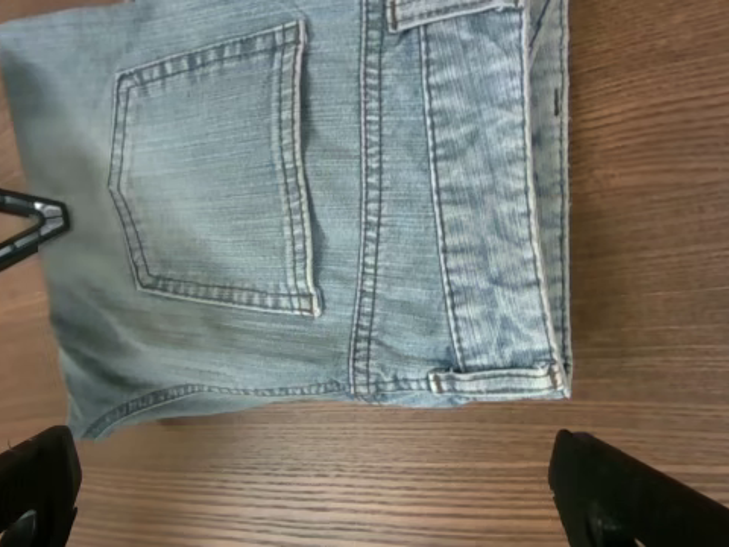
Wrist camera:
the surface at column 84, row 108 camera range ... 265 mm
camera-to-surface at column 283, row 287 distance ... 236 mm
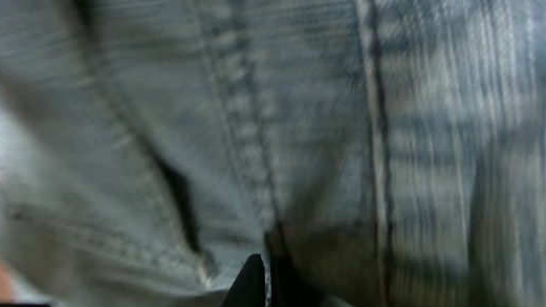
the surface at column 356, row 300 camera range ... 102 mm
camera-to-surface at column 108, row 264 distance ... 149 mm
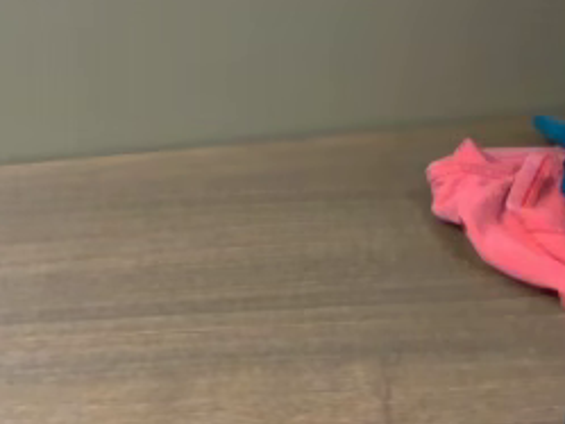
the surface at column 73, row 89 camera range ... 590 mm
camera-to-surface at column 155, row 193 distance ... 559 mm
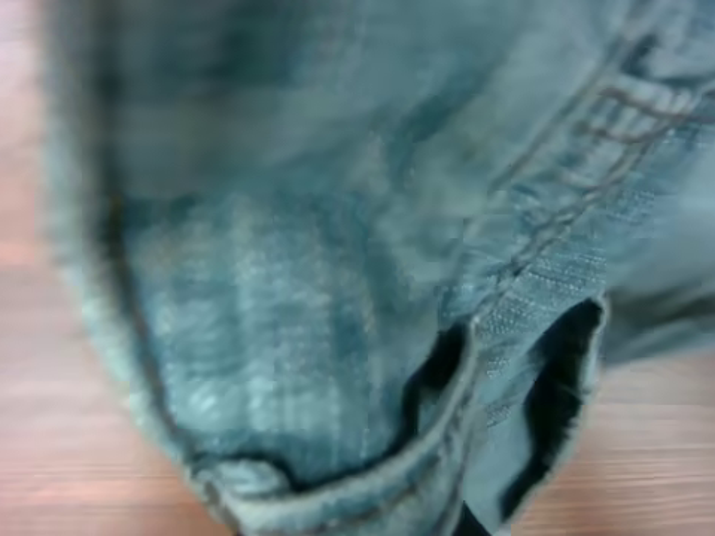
the surface at column 69, row 268 camera range ... 231 mm
camera-to-surface at column 48, row 52 distance ... 198 mm
